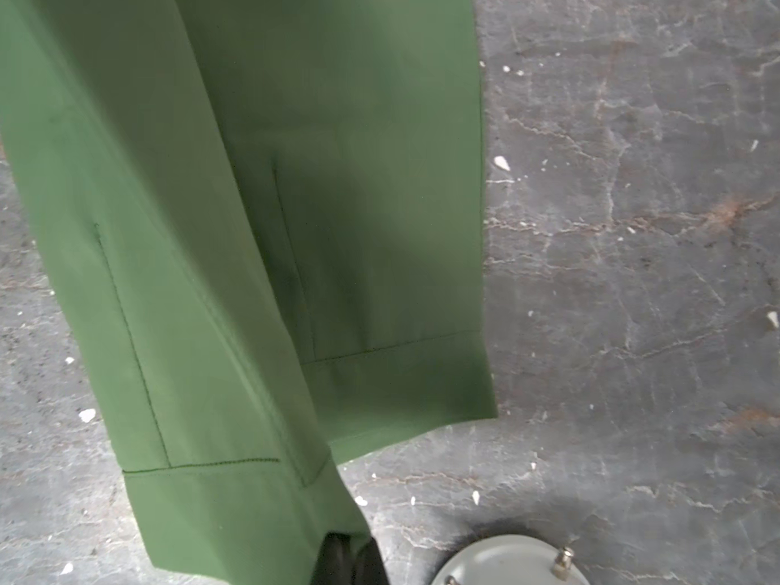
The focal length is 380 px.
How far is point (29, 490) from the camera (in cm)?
19.2
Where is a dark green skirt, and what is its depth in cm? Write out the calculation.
Position in the image: (242, 145)
Edges: (60, 303), (480, 283)
Apparent size = sqrt((480 - 60)^2 + (303 - 283)^2) = 420 px
Real size: about 20.6 cm
Depth = focal length * real size / apparent size = 380 * 20.6 / 420 = 18.6 cm
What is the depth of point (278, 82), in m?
0.19
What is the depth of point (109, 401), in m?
0.17
